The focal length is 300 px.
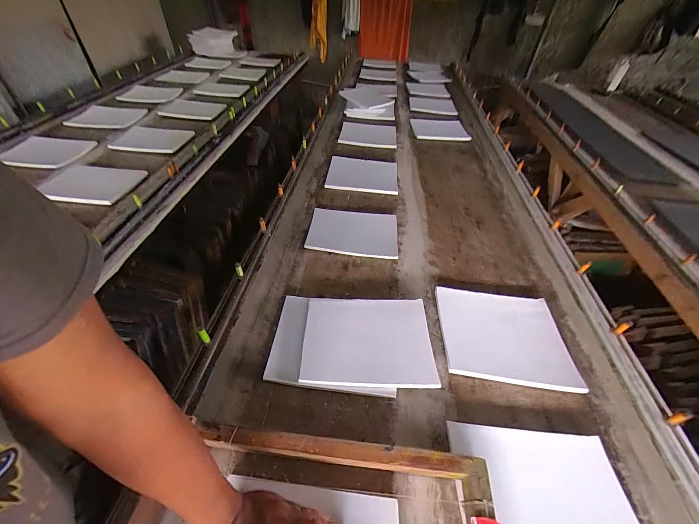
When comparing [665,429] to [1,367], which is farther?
[665,429]

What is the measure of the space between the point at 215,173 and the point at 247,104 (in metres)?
0.659

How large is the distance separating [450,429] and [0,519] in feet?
1.826

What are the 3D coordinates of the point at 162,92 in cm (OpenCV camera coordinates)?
(-86.9, -78.9, 139.8)

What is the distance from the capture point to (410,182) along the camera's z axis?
109.1cm

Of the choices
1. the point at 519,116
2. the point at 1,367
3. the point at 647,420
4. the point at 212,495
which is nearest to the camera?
the point at 1,367

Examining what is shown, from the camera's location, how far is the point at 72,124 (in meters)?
1.179

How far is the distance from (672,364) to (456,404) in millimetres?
1016

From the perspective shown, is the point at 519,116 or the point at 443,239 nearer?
the point at 443,239

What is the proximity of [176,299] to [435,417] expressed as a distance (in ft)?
3.524

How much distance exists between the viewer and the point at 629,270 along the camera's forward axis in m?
1.366

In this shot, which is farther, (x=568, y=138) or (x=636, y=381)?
(x=568, y=138)

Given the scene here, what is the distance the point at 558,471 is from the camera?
1.638 feet

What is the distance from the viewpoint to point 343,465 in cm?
49.5

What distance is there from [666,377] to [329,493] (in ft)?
4.037

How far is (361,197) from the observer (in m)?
1.029

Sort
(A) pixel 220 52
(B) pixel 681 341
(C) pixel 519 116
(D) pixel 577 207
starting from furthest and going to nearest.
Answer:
(C) pixel 519 116
(A) pixel 220 52
(D) pixel 577 207
(B) pixel 681 341

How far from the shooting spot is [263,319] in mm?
689

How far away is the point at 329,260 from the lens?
2.733ft

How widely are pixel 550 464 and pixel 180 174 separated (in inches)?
46.56

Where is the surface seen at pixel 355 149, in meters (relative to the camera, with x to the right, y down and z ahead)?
(0.027, -0.471, 1.258)

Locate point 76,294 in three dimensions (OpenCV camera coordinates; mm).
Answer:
(-222, 27, 245)

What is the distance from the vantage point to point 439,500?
47.4cm
